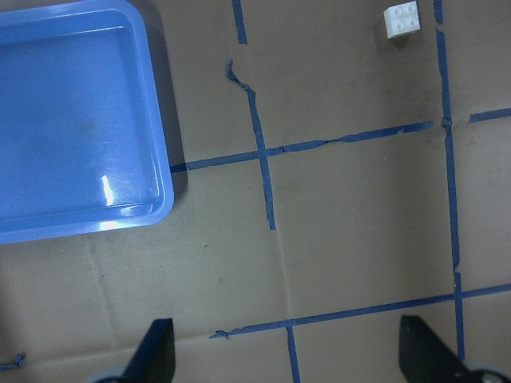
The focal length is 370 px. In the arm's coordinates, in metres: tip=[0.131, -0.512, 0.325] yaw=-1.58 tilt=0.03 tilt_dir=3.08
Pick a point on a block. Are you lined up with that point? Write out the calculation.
Block: at (402, 17)
Spot straight below the gripper: (267, 204)
Error right in the picture: about 0.157 m
Error up in the picture: about 0.221 m
Picture right, in the arm's axes = (cos(yaw), sin(yaw)) = (cos(-1.58), sin(-1.58)) = (-0.009, -1.000)
Picture up, in the arm's axes = (-sin(yaw), cos(yaw)) = (1.000, -0.009)
Move = error right * picture right + error up * picture up = 0.157 * (-0.009, -1.000) + 0.221 * (1.000, -0.009) = (0.220, -0.159) m
Goal = tip + move = (0.131, -0.512) + (0.220, -0.159) = (0.351, -0.671) m
Length of the move = sqrt(0.220^2 + (-0.159)^2) = 0.271 m
Lined up (within 0.02 m)? 0.271 >= 0.02, so no
